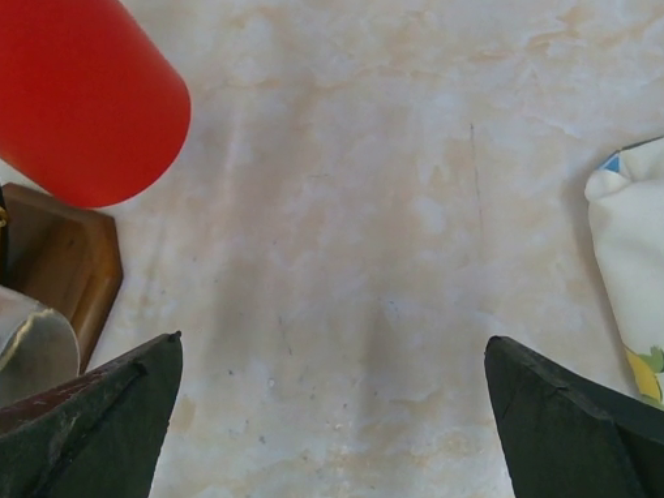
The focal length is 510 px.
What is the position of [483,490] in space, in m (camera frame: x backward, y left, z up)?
(-0.252, -0.077, -0.124)

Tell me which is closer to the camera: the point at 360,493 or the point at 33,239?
the point at 360,493

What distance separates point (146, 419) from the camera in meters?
0.12

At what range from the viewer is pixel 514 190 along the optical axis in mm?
290

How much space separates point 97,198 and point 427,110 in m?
0.19

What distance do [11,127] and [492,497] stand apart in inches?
10.61

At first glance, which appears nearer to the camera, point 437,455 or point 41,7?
point 41,7

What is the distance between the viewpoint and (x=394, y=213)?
11.92 inches

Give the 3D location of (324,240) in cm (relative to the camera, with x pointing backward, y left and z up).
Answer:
(-30.8, 0.5, 0.5)

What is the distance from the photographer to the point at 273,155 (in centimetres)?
33.1

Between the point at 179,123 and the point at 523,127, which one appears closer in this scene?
the point at 179,123

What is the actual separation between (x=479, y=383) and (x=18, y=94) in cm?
24.1

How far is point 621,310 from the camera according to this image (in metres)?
0.24

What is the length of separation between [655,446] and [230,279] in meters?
0.27

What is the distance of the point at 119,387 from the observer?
10.8 centimetres

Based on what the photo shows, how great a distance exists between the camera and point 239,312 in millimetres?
308

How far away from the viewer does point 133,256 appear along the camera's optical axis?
0.34m
